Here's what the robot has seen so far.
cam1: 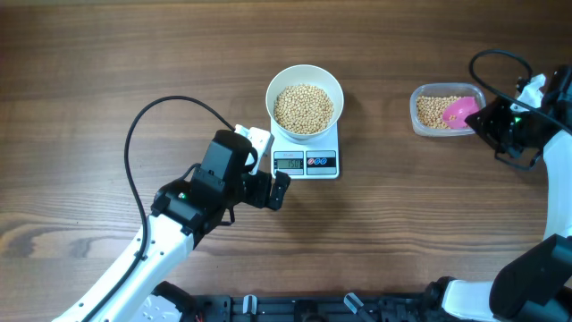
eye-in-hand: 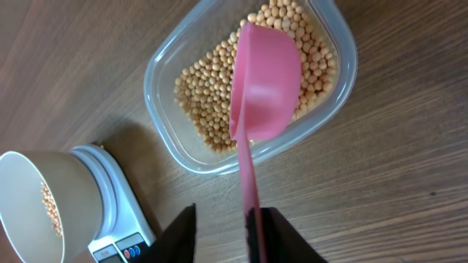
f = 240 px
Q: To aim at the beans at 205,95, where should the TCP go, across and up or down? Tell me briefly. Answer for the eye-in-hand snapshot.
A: 2.6cm to the left and 0.8cm up.
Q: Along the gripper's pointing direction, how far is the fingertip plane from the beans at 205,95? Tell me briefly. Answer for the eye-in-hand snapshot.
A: Approximately 14.9cm.
